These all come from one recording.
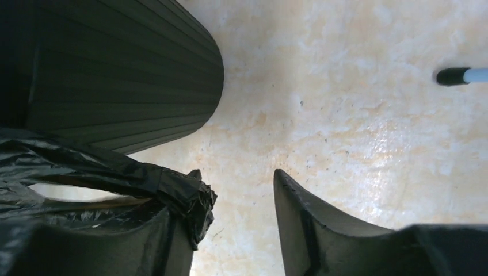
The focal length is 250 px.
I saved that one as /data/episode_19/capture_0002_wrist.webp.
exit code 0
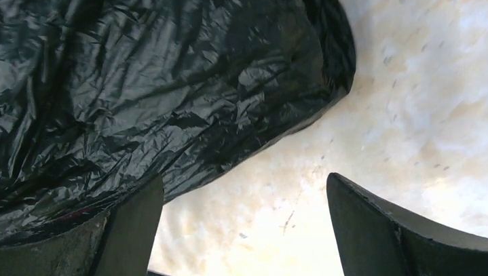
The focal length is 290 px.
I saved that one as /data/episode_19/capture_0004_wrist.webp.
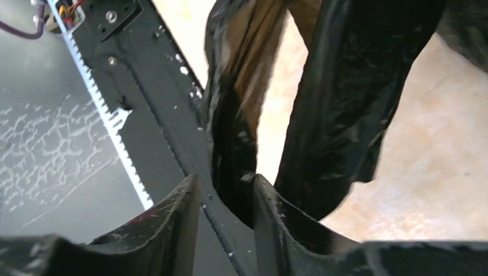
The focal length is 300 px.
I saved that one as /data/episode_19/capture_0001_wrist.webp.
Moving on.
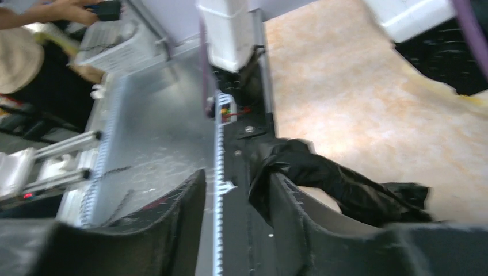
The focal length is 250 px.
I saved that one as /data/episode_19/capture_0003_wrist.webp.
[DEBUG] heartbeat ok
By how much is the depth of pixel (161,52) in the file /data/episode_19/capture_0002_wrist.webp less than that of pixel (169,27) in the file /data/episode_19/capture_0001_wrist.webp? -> 149 mm
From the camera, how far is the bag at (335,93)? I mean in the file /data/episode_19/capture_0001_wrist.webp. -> 118 mm
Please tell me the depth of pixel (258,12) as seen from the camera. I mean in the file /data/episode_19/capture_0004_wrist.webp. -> 175 mm
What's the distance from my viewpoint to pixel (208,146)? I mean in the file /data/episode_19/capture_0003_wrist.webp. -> 539 mm
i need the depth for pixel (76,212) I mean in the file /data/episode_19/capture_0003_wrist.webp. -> 627 mm
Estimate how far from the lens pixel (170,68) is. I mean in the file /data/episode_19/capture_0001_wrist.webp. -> 344 mm
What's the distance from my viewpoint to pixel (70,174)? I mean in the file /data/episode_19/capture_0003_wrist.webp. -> 692 mm
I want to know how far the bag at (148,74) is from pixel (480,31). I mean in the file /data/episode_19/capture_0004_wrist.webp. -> 207 mm
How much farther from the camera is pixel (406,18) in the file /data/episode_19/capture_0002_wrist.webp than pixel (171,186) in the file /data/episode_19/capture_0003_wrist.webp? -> 161 mm
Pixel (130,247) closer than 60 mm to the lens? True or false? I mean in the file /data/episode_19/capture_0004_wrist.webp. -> False
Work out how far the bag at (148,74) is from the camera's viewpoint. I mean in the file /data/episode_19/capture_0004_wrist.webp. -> 191 mm
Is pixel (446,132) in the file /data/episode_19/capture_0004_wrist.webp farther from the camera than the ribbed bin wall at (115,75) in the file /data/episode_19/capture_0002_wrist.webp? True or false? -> True
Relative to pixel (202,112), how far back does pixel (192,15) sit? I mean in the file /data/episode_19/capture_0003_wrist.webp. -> 105 mm
